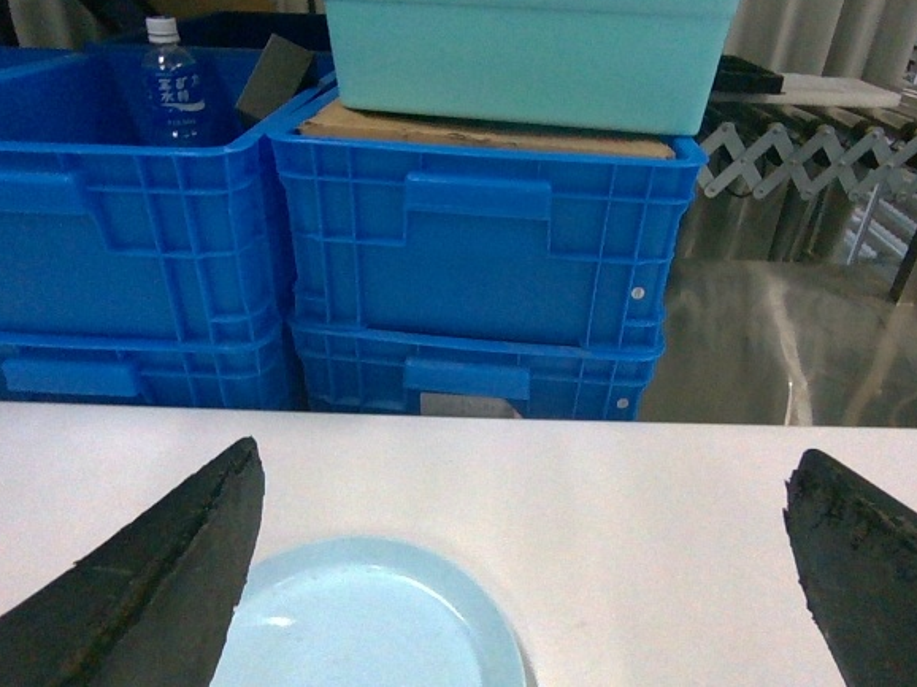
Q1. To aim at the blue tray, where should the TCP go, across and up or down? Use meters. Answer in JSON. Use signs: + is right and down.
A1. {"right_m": -0.068, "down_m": 0.249}

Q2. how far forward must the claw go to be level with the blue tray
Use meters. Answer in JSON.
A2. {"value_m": 0.141}

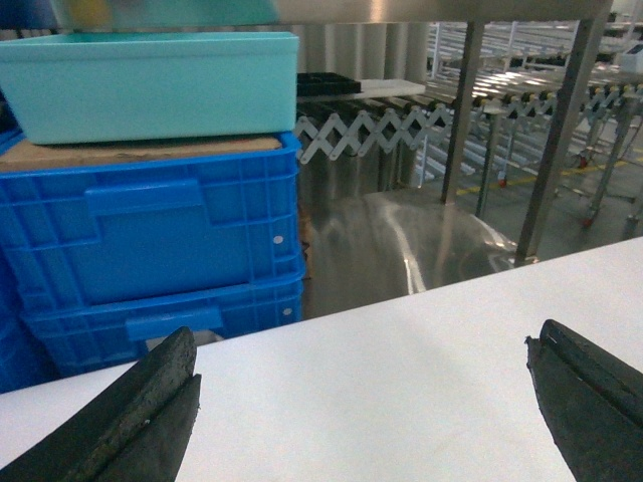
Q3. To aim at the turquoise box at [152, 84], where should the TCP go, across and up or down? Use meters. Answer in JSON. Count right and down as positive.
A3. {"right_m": -0.184, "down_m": -0.005}

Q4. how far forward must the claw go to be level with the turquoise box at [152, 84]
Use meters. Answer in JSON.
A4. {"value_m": 0.359}

